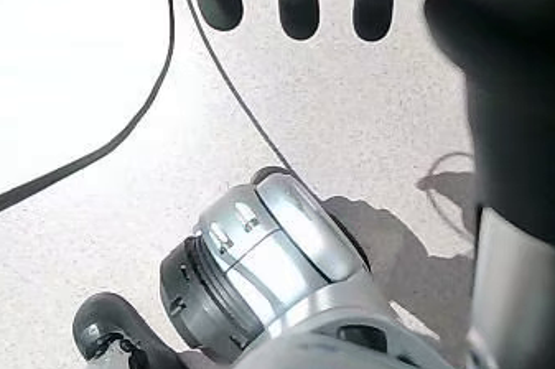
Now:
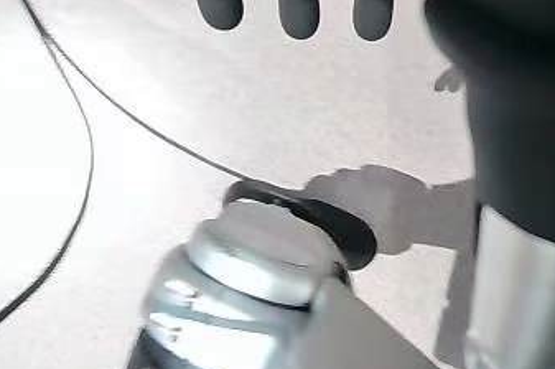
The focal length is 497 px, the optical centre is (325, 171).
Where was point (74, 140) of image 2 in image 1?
[147, 72]
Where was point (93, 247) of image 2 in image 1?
[116, 172]
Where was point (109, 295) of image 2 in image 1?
[110, 221]
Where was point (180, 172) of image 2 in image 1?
[224, 140]
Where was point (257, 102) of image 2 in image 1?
[317, 111]
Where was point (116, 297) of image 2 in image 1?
[115, 225]
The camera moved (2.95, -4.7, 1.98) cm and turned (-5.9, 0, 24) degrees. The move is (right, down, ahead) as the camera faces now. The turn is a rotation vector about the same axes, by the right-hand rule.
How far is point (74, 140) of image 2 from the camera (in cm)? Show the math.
Same point in image 1: (147, 72)
Lens distortion: small
With the camera's turn undone = (147, 72) rotated by (5.9, 0, -24) degrees = (108, 103)
Disparity in y = 103 - 140 = -37 px
Pixels from centre = 103 - 171 = -68 px
Depth = (focal length * move down - pixels from centre * move ahead) / disparity = (497 * (-4.7) - (-68) * 1.98) / (-37) = (-2335.9 - (-134.64)) / (-37) = -2201.26 / (-37) = 59.5 cm
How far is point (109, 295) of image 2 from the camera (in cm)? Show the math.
Same point in image 1: (110, 221)
Lens distortion: small
With the camera's turn undone = (110, 221) rotated by (5.9, 0, -24) degrees = (141, 253)
Disparity in y = 253 - 295 = -42 px
Pixels from centre = 253 - 171 = 82 px
Depth = (focal length * move down - pixels from centre * move ahead) / disparity = (497 * (-4.7) - 82 * 1.98) / (-42) = (-2335.9 - 162.36) / (-42) = -2498.26 / (-42) = 59.5 cm
